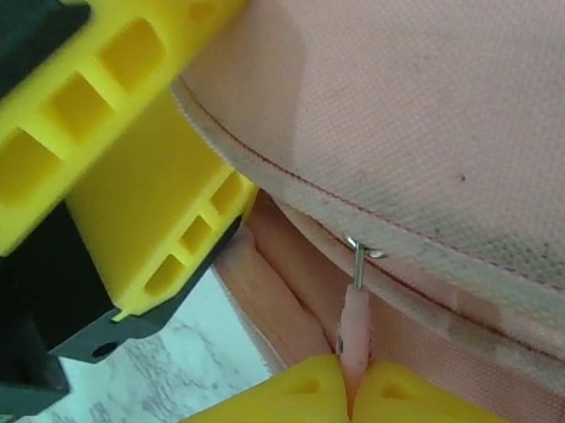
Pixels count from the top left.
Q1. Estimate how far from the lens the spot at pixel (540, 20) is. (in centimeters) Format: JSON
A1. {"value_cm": 6.5}

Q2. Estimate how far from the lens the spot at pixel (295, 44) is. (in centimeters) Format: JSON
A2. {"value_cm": 9.2}

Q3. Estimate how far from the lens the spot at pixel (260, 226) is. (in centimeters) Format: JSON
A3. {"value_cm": 15.1}

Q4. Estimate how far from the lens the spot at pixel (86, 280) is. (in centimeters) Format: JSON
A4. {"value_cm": 12.4}

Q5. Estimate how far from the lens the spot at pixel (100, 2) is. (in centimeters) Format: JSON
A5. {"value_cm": 6.9}

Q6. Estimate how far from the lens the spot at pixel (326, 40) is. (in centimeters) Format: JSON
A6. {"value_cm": 8.8}

